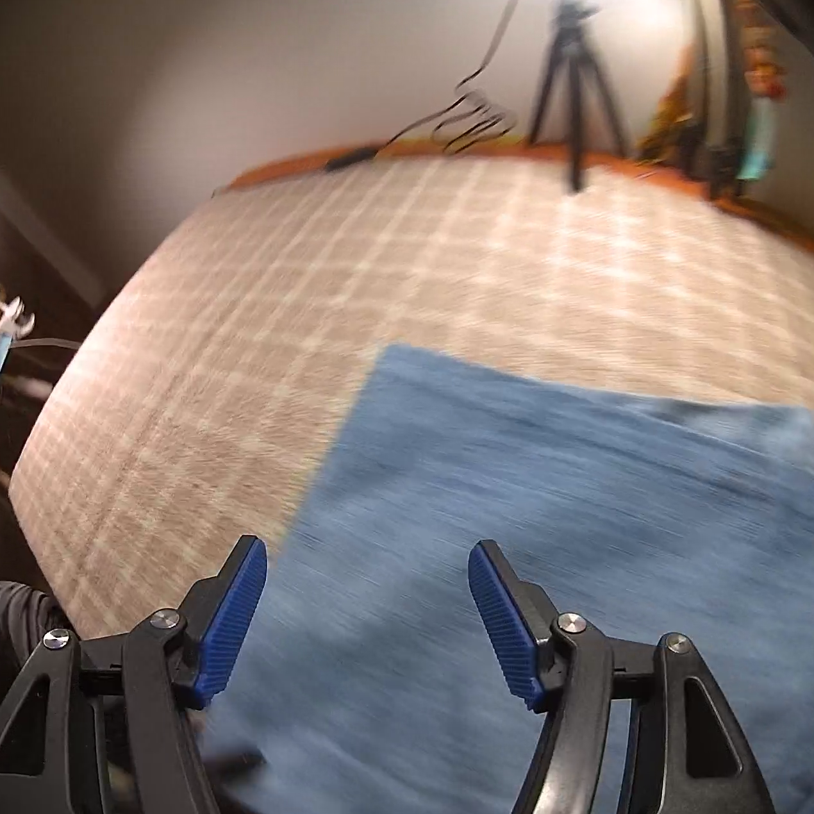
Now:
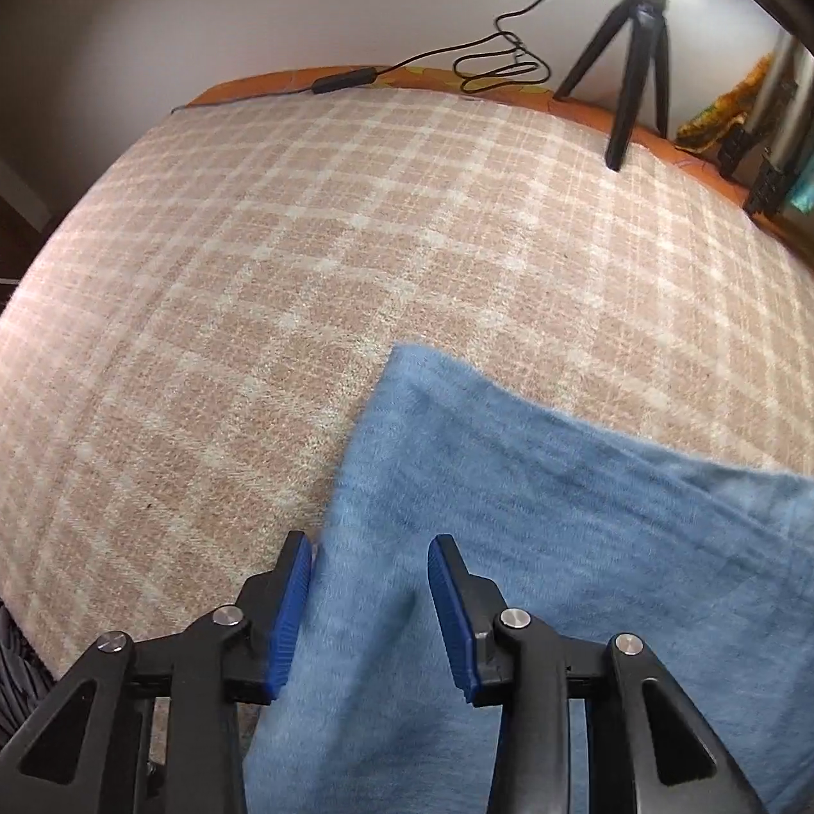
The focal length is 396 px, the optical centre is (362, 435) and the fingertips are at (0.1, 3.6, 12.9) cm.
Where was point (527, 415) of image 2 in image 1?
[485, 377]
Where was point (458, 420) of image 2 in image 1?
[423, 388]
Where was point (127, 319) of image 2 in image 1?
[184, 355]
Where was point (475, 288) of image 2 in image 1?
[453, 301]
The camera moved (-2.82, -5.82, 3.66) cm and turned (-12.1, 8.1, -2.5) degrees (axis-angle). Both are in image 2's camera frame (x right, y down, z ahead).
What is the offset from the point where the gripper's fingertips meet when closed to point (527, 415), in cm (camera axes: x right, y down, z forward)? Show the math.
Match in image 1: (485, 377)
Lens distortion: small
Without the rotation = (485, 377) rotated by (12.1, -8.1, 2.5) degrees = (435, 295)
Disparity in y = 295 − 415 = -120 px
Pixels from centre = 295 − 435 = -140 px
Depth = (focal length × move down − pixels from centre × move ahead) / disparity = (396 × (-5.82) − (-140) × 3.66) / (-120) = (-2304.72 − (-512.4)) / (-120) = -1792.32 / (-120) = 14.9 cm
Right of the camera ≈ 6.7 cm
Down from the camera ≈ -0.8 cm
From the fingertips = (right, down, depth) − fingertips = (6.7, -0.8, 14.9) − (0.1, 3.6, 12.9) = (6.6, -4.4, 2.0) cm
If I closed now, would that point be between the fingertips? no
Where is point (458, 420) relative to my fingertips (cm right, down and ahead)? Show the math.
Match in image 1: (423, 388)
Lens distortion: small
Without the rotation = (423, 388) rotated by (12.1, -8.1, 2.5) degrees = (372, 302)
Disparity in y = 302 − 420 = -118 px
Pixels from centre = 302 − 435 = -133 px
Depth = (focal length × move down − pixels from centre × move ahead) / disparity = (396 × (-5.82) − (-133) × 3.66) / (-118) = (-2304.72 − (-486.78)) / (-118) = -1817.94 / (-118) = 15.4 cm
Right of the camera = (x − centre x) × depth / focal length = (458 − 362) × 15.4 / 396 = 3.7 cm
Down from the camera = (y − centre y) × depth / focal length = (420 − 435) × 15.4 / 396 = -0.6 cm
From the fingertips = (right, down, depth) − fingertips = (3.7, -0.6, 15.4) − (0.1, 3.6, 12.9) = (3.6, -4.2, 2.5) cm
If I closed now, would that point be between the fingertips? no
